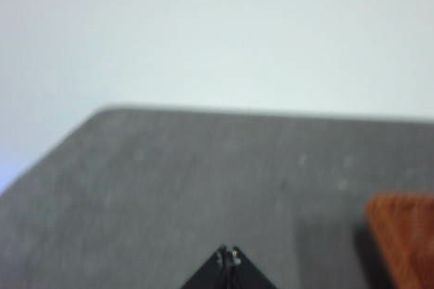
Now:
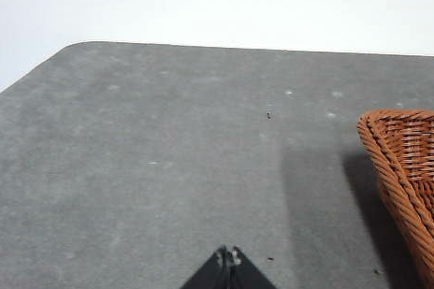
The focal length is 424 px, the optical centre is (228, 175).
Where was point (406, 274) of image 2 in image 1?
out of view
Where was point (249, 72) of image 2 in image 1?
[265, 138]
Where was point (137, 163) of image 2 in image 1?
[162, 234]
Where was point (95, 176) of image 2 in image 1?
[125, 247]
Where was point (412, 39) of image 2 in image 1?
[420, 106]
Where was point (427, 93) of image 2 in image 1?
out of view
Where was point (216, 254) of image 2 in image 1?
on the gripper
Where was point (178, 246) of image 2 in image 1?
out of view
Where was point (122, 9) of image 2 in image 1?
[149, 79]
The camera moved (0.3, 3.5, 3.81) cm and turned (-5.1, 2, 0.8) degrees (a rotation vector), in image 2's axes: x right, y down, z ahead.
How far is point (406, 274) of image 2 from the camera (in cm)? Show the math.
Same point in image 1: out of view, so can't triangulate
Estimated depth ≈ 29.2 cm
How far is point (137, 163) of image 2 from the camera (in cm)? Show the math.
Same point in image 1: (162, 234)
Lens distortion: small
With the camera's turn undone = (162, 234) rotated by (5.1, -2, -0.8) degrees = (148, 197)
Parallax in y = 197 - 163 = 34 px
Pixels from centre = 197 - 175 = 22 px
Depth = (focal length × move down - pixels from centre × move ahead) / parallax = (424 × 3.5 - 22 × 3.81) / 34 = (1484 - 83.82) / 34 = 1400.18 / 34 = 41.2 cm
